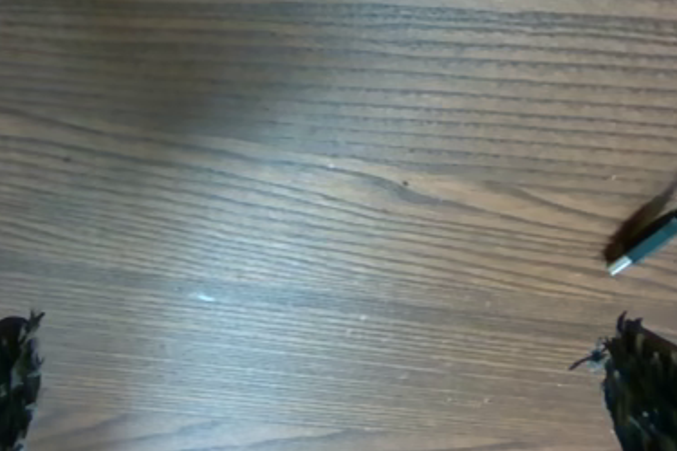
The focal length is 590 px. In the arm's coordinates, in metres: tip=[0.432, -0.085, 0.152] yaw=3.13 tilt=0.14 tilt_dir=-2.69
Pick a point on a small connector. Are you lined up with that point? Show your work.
Small connector: at (670, 224)
Going straight down, the gripper lands at: (278, 80)
Offset right in the picture ≈ 0.190 m
Offset up in the picture ≈ -0.077 m
Picture right, in the arm's axes = (cos(yaw), sin(yaw)) = (cos(3.13), sin(3.13)) = (-1.000, 0.012)
Picture up, in the arm's axes = (-sin(yaw), cos(yaw)) = (-0.012, -1.000)
Move = offset right * picture right + offset up * picture up = 0.190 * (-1.000, 0.012) + (-0.077) * (-0.012, -1.000) = (-0.189, 0.079) m
New position = tip + move = (0.432, -0.085) + (-0.189, 0.079) = (0.243, -0.006) m
Length of the move = sqrt((-0.189)^2 + 0.079^2) = 0.205 m
Lined up (within 0.02 m)? 0.205 >= 0.02, so no
